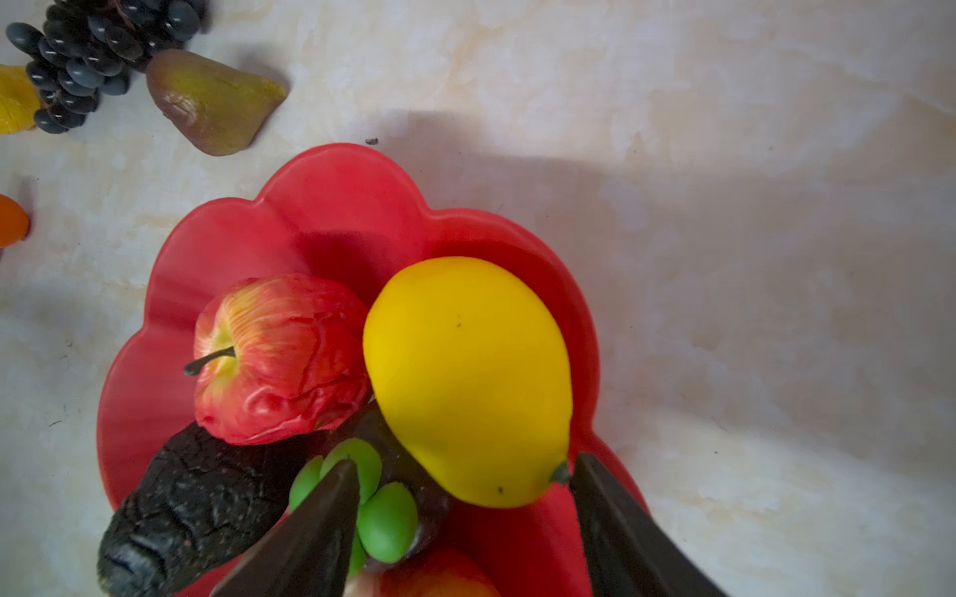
narrower than 10 cm, the large lemon located at <466, 351>?

Yes

Camera-to-red apple located at <277, 349> range?

Approximately 12.3 cm

